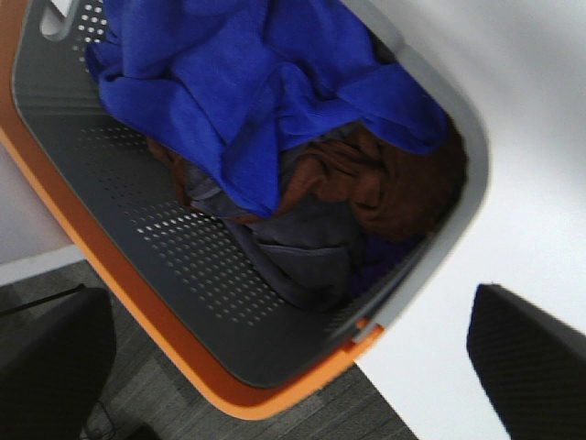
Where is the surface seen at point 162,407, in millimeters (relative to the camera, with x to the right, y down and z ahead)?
(-518, 832, 1832)

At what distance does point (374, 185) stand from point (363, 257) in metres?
0.071

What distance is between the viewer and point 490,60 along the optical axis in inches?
14.75

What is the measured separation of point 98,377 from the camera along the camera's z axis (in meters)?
0.111

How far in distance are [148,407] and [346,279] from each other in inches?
70.19

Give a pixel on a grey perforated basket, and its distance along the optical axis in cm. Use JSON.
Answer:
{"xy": [138, 230], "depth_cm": 39.9}

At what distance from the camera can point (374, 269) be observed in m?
0.408

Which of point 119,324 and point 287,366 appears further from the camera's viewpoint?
point 119,324

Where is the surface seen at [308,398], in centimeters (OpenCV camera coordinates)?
(5.3, 62.2, 142.9)

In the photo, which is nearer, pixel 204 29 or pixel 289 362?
pixel 289 362

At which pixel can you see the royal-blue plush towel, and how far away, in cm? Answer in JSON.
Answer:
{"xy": [248, 82], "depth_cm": 41.8}

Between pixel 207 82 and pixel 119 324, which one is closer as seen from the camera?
pixel 207 82

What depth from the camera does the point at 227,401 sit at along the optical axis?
1.003ft

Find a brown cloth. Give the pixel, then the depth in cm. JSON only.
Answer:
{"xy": [394, 188], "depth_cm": 37.7}

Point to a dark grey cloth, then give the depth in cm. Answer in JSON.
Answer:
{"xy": [302, 248], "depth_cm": 40.2}

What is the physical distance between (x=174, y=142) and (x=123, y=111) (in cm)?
5.4

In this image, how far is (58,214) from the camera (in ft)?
1.198

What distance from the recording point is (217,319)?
1.208ft

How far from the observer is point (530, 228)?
380 millimetres

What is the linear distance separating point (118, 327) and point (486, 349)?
197.6 cm

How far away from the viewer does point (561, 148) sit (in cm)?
36.0
